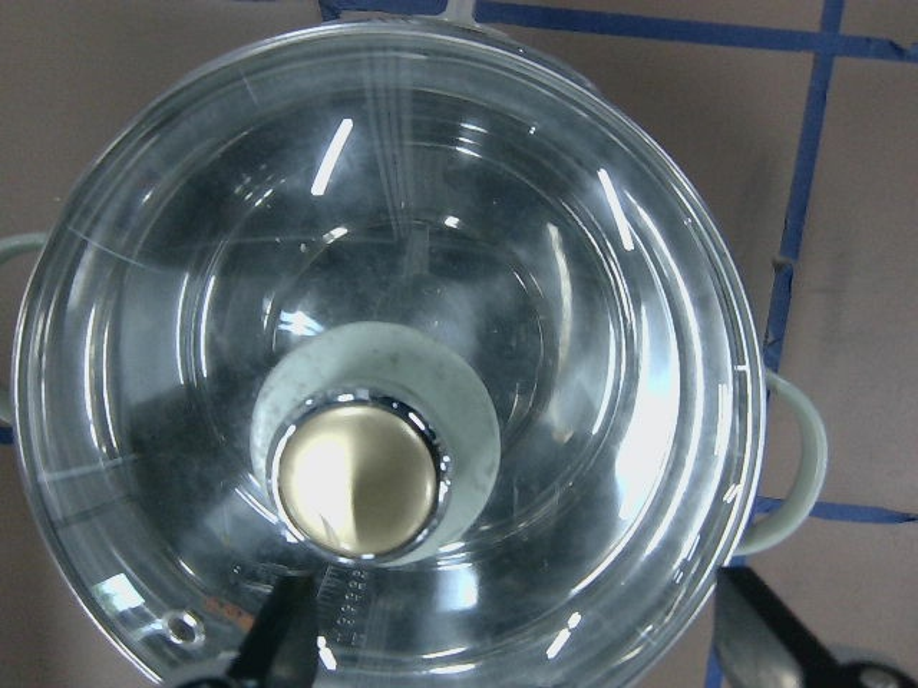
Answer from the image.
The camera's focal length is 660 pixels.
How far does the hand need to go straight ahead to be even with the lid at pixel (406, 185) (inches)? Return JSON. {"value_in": 5}
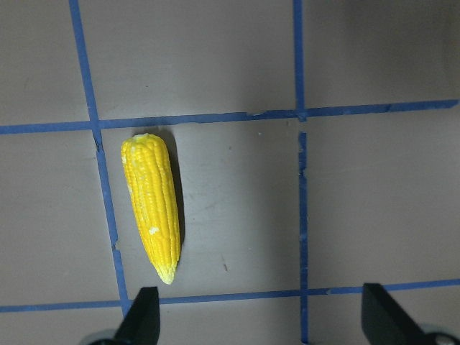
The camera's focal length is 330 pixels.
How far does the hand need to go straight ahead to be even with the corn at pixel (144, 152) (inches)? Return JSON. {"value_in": 7}
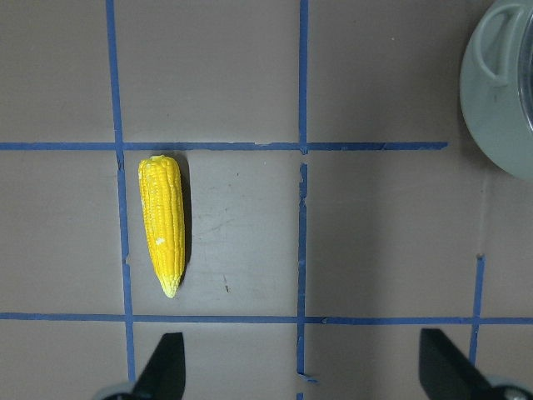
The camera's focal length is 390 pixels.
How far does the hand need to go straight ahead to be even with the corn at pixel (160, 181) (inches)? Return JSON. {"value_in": 12}
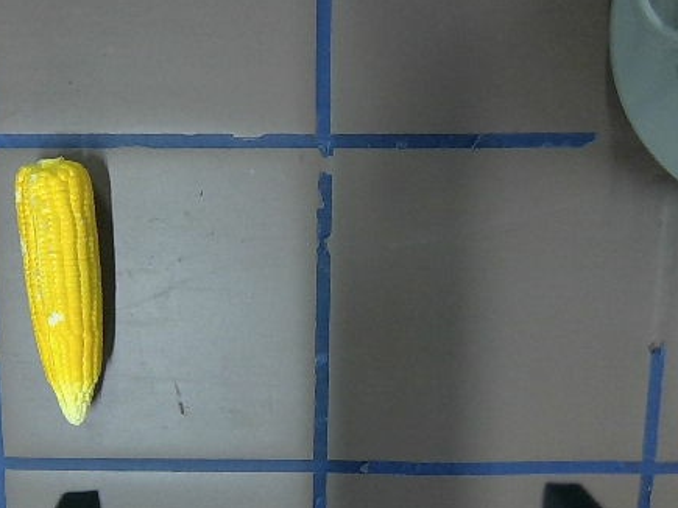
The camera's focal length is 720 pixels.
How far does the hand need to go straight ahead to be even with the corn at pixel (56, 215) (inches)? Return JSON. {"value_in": 12}
